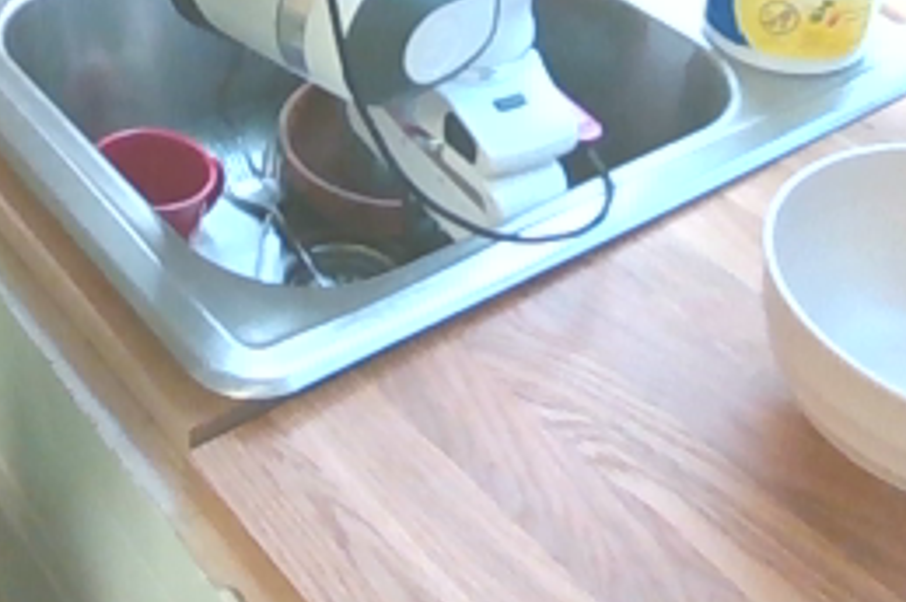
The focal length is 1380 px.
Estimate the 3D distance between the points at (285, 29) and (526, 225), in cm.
18.6
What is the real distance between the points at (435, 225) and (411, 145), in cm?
5.5
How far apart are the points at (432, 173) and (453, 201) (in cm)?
2.6
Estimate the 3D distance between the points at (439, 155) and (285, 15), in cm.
18.2
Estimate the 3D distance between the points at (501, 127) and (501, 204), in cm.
4.3
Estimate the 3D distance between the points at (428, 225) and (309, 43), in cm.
23.9
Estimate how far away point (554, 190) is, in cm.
77.4
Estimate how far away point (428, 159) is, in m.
0.844
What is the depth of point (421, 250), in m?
0.902
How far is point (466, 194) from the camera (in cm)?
80.9
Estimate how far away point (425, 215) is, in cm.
88.5
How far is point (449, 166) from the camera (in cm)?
82.5
